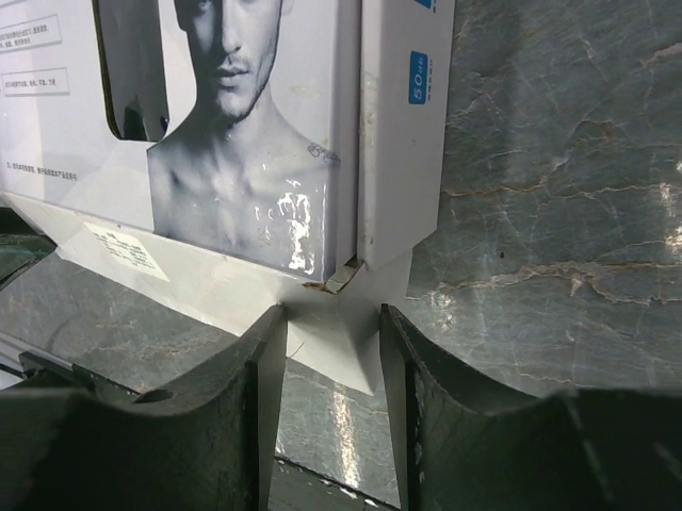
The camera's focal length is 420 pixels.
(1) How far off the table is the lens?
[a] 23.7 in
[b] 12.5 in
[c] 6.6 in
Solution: c
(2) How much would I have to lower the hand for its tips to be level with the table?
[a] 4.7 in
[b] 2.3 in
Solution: b
